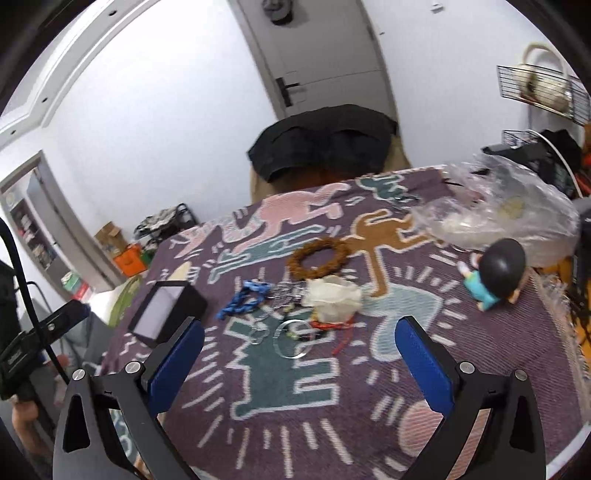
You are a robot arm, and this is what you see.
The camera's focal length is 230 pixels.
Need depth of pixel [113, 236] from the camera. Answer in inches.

74.5in

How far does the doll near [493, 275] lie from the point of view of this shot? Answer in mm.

166mm

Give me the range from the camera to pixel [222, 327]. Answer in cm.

31.8cm

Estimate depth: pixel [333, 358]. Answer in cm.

23.4cm

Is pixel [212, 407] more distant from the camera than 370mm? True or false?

false

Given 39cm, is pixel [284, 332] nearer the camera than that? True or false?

true

